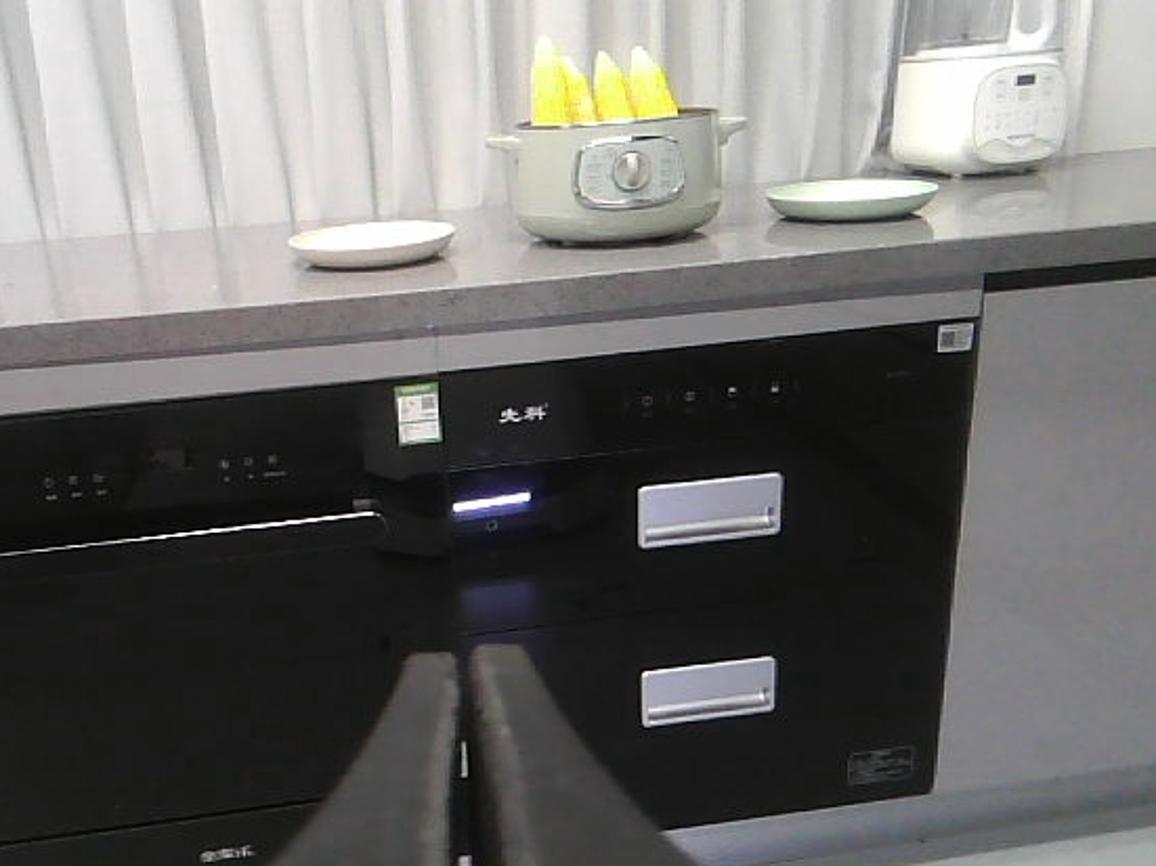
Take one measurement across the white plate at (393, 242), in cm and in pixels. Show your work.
Real size ≈ 17.0 cm
Edges: (297, 251), (450, 237)
Apparent size = sqrt((450 - 297)^2 + (251 - 237)^2) = 154 px
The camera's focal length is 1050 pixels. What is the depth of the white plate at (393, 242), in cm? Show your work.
Depth = focal length * real size / apparent size = 1050 * 17.0 / 154 = 115.9 cm
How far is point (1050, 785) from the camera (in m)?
1.38
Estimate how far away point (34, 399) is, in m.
1.04
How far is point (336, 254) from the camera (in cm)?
114.5
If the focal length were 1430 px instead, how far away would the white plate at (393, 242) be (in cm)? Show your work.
Depth = focal length * real size / apparent size = 1430 * 17.0 / 154 = 157.9 cm
